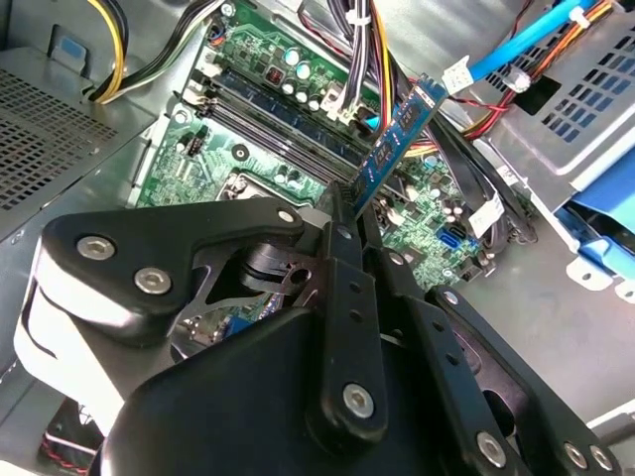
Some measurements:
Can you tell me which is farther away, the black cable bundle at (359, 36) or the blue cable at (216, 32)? the blue cable
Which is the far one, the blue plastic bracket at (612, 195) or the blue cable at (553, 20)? the blue cable
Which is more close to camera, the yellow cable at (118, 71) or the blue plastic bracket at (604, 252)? the blue plastic bracket
